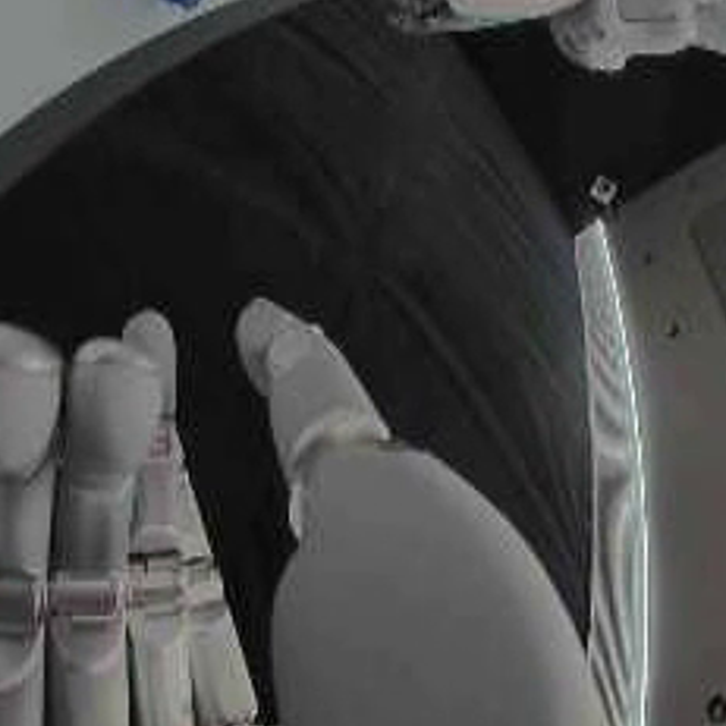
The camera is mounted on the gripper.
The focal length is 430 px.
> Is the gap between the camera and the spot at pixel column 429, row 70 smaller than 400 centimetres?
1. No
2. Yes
2
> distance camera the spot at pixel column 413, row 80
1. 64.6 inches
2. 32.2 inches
1
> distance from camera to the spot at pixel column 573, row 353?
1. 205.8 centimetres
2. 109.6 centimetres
1
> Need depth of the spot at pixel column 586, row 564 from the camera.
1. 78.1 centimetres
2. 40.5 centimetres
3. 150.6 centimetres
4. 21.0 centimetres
3
